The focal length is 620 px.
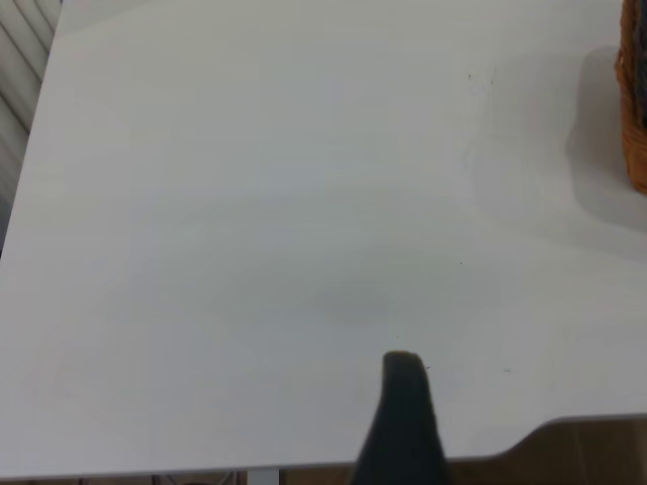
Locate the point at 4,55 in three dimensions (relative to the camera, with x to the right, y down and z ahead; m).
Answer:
(-0.372, -0.223, 0.714)

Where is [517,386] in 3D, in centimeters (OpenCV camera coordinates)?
(13.9, 10.2, 46.3)

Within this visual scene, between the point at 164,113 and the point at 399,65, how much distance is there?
9.50 inches

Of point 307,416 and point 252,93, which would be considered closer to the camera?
point 307,416

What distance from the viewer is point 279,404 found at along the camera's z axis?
1.548 feet

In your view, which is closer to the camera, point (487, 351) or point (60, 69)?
point (487, 351)

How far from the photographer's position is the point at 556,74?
1.995 feet

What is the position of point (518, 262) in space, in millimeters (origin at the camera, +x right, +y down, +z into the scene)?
(155, 10, 514)

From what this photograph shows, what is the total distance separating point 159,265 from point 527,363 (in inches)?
12.31

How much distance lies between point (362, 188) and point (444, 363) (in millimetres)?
176

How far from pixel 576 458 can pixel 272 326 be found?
72.2cm

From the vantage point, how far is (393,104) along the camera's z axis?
60.5 cm

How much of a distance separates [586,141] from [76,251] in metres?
0.467

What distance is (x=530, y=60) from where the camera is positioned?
0.620 m

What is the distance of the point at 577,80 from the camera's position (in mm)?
603

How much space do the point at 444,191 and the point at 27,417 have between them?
387 mm

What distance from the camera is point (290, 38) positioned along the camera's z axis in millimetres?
657

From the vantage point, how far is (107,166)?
592mm

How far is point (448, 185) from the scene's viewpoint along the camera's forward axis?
55.6cm

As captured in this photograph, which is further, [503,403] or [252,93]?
[252,93]

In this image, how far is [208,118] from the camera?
0.613 m
